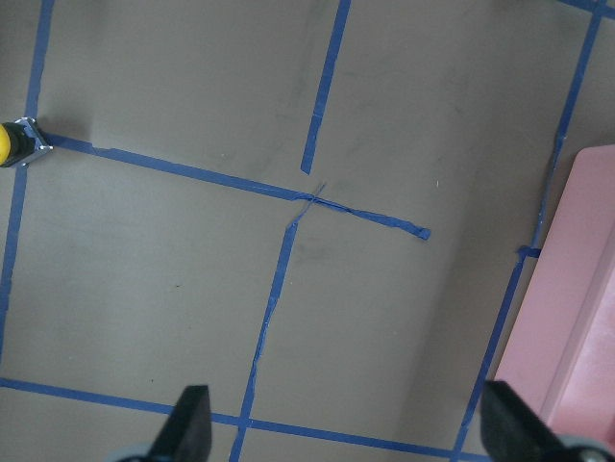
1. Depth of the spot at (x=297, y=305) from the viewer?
17.3 inches.
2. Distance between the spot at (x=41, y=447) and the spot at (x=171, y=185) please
11.4 inches.
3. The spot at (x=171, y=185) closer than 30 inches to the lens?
Yes.
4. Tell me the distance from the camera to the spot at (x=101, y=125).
15.5 inches.
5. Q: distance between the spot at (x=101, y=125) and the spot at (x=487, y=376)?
17.9 inches.
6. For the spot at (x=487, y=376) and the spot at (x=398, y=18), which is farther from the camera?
The spot at (x=487, y=376).
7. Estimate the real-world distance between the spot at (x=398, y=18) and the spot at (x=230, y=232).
9.8 inches.
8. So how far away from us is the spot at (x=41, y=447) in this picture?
17.2 inches.
